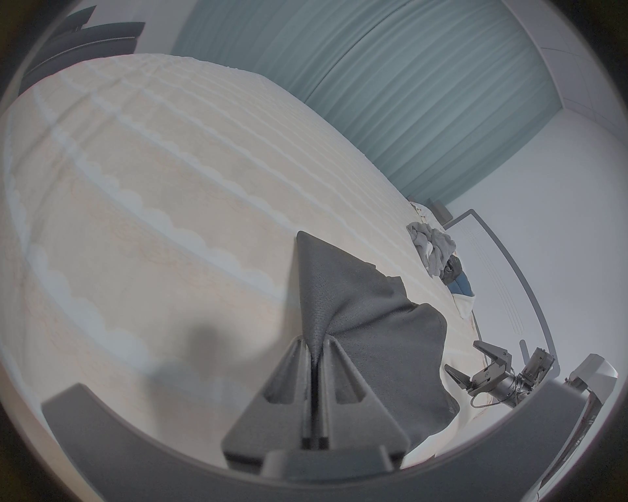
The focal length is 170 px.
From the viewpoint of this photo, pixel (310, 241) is 163 millimeters away.
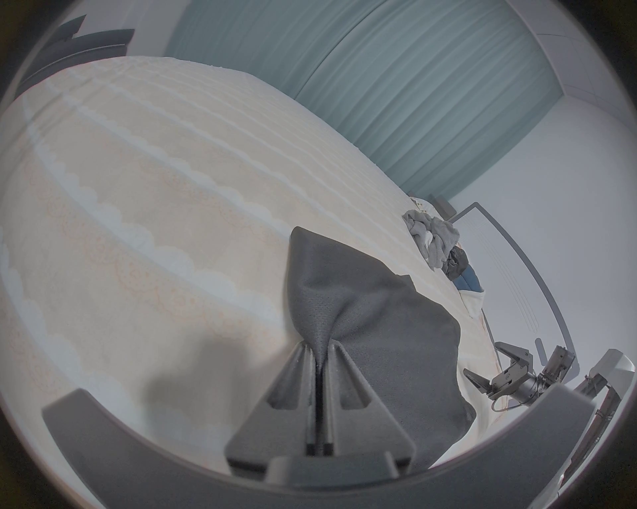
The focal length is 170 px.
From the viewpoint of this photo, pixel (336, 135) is 785 millimeters away.
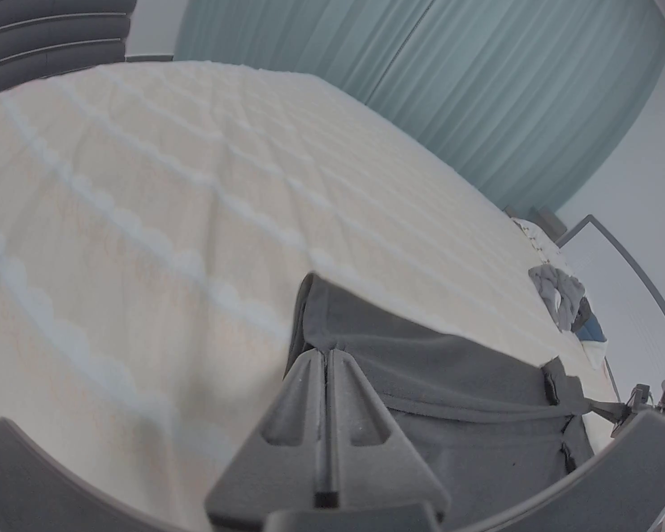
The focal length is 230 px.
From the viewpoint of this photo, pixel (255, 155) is 240 millimeters away.
